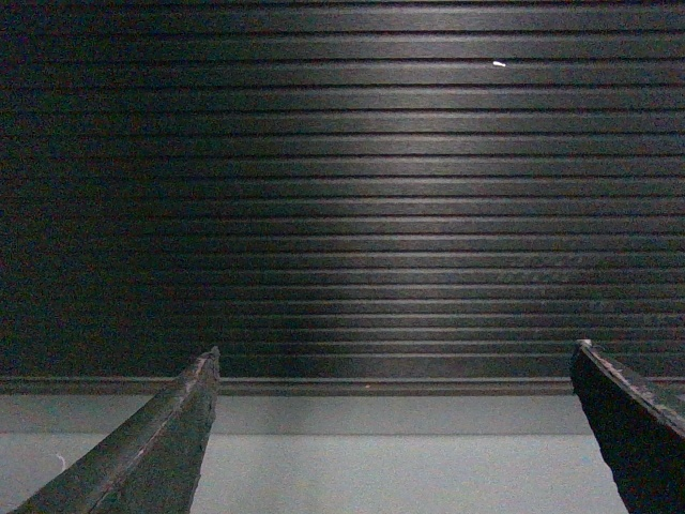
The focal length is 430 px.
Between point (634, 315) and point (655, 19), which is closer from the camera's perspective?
point (655, 19)

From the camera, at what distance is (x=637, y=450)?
77 mm

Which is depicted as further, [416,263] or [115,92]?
[416,263]

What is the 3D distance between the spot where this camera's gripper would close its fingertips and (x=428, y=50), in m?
0.37

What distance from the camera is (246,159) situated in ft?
1.45

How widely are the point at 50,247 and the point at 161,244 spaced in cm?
12.8

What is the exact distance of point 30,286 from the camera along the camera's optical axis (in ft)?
1.69

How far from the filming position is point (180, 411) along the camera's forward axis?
0.262ft

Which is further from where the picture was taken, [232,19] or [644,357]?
[644,357]

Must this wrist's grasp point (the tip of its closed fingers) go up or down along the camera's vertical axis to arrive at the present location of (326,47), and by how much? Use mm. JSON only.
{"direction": "up", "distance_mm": 223}

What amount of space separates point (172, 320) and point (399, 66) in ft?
1.30

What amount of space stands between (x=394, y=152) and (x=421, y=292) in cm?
17.6

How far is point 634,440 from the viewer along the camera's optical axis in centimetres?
7.8

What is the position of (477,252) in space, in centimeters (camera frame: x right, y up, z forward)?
(14.8, 1.5, 50.1)

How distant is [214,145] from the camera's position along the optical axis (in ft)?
1.43

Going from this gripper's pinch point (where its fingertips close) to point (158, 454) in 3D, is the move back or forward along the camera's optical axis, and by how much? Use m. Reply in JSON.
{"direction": "back", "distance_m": 0.028}

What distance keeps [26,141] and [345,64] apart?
332 mm

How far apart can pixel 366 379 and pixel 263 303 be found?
0.18 meters

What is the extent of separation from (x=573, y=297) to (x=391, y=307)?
22.1 centimetres

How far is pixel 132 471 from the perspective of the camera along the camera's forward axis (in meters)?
0.07

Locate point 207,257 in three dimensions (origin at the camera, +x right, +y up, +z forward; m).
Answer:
(-0.166, 0.009, 0.498)

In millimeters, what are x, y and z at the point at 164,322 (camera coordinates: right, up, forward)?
(-234, -73, 541)

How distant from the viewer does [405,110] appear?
41.8 centimetres

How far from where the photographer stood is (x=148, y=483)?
0.231 ft

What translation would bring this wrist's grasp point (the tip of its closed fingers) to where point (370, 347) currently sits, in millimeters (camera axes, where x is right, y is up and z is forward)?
(18, -86, 465)
